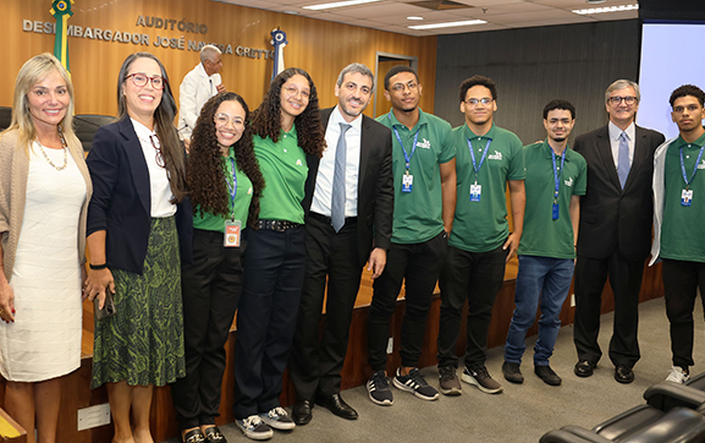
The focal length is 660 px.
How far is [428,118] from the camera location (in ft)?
10.9

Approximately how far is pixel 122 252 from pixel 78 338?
13.3 inches

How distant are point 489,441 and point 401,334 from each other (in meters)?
0.82

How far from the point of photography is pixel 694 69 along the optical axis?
6.15 metres

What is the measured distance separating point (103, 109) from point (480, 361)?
582 cm

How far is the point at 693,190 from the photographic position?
360 cm

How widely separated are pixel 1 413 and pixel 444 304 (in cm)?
226

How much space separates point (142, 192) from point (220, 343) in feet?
2.46

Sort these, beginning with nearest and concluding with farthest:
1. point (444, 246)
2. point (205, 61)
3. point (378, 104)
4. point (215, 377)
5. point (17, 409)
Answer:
1. point (17, 409)
2. point (215, 377)
3. point (444, 246)
4. point (205, 61)
5. point (378, 104)

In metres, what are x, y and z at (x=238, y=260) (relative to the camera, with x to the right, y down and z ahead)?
(-0.46, 0.16, 2.66)

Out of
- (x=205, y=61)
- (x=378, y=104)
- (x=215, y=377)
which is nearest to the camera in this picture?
(x=215, y=377)

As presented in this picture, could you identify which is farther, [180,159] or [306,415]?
[306,415]

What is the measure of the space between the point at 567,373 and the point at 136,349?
2.68m

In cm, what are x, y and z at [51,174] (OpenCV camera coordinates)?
(-99, -15, 216)

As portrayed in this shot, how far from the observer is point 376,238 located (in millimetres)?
3115

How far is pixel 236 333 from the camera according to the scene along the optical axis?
9.75 ft

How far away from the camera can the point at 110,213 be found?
2342 millimetres

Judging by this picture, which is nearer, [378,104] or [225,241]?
[225,241]

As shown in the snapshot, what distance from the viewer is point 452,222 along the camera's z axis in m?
3.52

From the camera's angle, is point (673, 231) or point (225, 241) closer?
point (225, 241)

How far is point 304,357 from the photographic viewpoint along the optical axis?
3.12 meters

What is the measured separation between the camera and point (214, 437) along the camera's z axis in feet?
9.02

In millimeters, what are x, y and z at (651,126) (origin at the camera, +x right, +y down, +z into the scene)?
(2901, -917, 6378)
